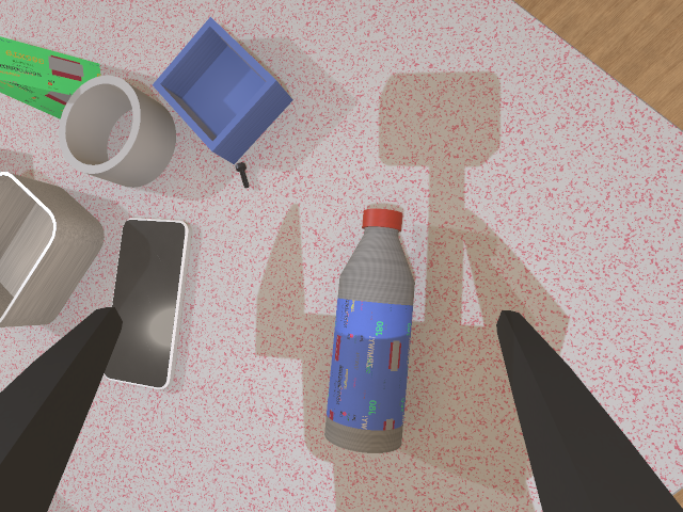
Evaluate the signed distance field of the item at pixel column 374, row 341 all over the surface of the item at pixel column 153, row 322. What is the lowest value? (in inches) About 6.3 inches.
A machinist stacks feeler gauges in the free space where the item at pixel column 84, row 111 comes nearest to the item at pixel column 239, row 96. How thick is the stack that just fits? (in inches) About 0.5 inches.
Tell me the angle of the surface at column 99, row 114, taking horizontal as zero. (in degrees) About 90 degrees.
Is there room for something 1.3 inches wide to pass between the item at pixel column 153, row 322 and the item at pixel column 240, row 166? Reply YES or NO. YES.
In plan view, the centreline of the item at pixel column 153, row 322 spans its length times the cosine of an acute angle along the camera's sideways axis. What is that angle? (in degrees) About 84 degrees.
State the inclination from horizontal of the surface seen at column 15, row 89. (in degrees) About 90 degrees.
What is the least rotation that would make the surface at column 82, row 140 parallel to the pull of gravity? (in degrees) About 0 degrees.
